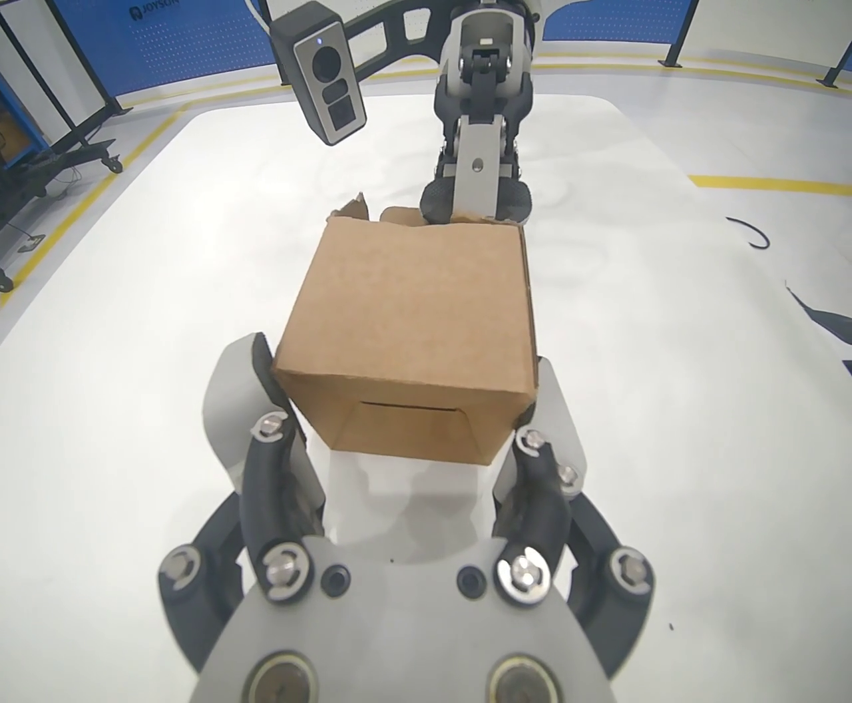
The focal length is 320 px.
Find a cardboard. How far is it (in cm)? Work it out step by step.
Location: (407, 350)
Edges: (292, 311), (536, 358)
Apparent size = √((536 − 292)² + (358 − 311)²) = 248 px
Physical size ≈ 8.1 cm
Distance from the camera = focal length × physical size ÷ apparent size = 320 × 8.1 ÷ 248 = 10.5 cm
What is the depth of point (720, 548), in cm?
13.0
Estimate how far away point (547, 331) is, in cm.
20.2
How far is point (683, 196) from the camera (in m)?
0.285
